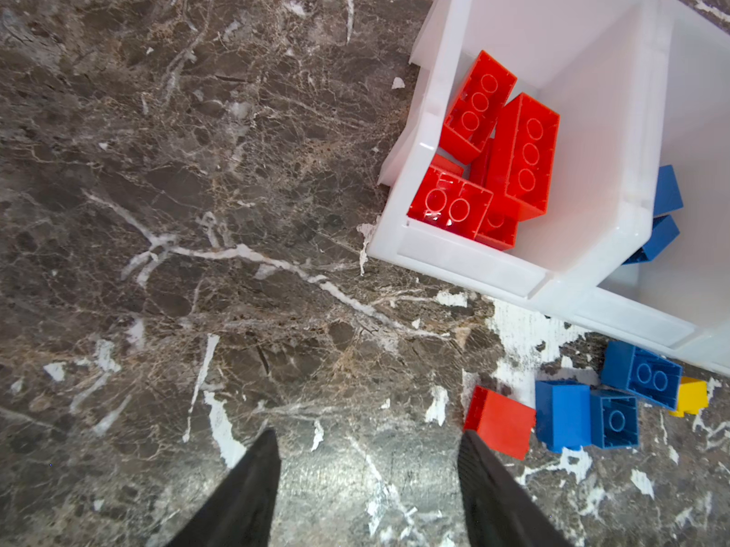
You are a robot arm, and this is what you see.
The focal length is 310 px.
From where the picture was taken, the surface at (670, 497) is about 242 millimetres away.
Depth comparison of the surface at (725, 468) and the surface at (306, 30): the farther is the surface at (725, 468).
Along the camera's viewing axis, the surface at (189, 193) is 183 millimetres out.
In the real scene, the surface at (725, 468) and the surface at (189, 193) are separated by 459 millimetres, point to point.
Seen from the camera, the surface at (661, 175) lies at a depth of 225 millimetres.
Taking depth into account, the surface at (661, 175) and the surface at (670, 497) are 235 millimetres apart.
The camera is separated from the surface at (577, 152) by 192 millimetres.
A string stretched from the surface at (577, 152) to the surface at (421, 54) would measure 116 millimetres.
